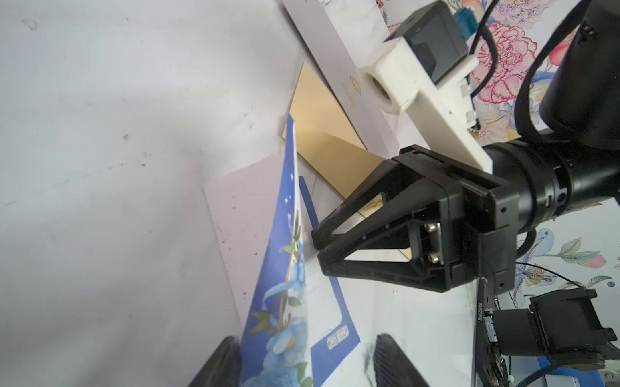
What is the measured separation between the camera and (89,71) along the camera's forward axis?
4.78 inches

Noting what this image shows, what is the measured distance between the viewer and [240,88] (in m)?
0.19

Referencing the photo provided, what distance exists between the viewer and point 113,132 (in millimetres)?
121

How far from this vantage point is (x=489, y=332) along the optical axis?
16.23 inches

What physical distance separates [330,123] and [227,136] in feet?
0.42

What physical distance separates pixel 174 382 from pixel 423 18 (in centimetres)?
18.4

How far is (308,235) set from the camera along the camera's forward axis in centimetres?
19.6

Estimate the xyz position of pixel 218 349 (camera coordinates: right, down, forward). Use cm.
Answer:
(-2.9, 4.6, 8.4)

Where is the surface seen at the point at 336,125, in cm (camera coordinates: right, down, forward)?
(2.7, -6.5, 27.9)

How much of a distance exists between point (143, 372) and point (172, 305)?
2.4 cm

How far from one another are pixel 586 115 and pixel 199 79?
0.702 ft

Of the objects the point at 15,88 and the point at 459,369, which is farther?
the point at 459,369

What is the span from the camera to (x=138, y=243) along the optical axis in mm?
114

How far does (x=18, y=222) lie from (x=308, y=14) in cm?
31.6

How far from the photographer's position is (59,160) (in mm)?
103

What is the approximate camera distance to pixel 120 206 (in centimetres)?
11.4

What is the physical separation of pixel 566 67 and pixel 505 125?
1.817 feet

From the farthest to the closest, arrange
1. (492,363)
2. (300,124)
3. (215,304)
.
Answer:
(492,363) → (300,124) → (215,304)

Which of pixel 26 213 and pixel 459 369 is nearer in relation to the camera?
pixel 26 213

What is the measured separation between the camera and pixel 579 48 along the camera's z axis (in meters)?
0.14

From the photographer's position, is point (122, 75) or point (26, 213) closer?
point (26, 213)

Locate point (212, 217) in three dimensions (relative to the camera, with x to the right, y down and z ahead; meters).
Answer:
(-0.052, 0.012, 0.144)

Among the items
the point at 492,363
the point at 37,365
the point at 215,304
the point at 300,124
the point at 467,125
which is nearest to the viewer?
the point at 37,365
